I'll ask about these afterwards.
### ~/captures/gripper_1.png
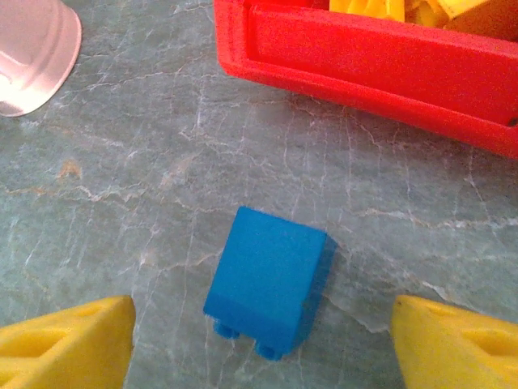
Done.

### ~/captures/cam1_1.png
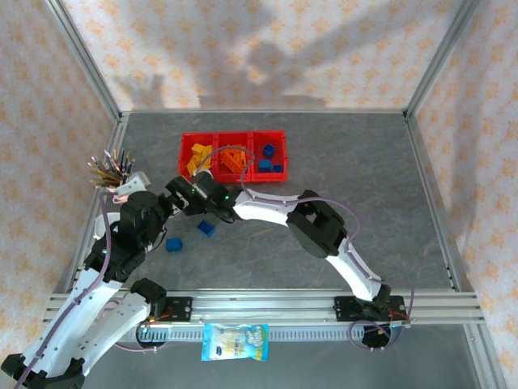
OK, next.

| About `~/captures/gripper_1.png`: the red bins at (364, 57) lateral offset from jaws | Right: 3 cm. |
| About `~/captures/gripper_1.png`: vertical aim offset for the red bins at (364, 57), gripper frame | Up: 7 cm. |
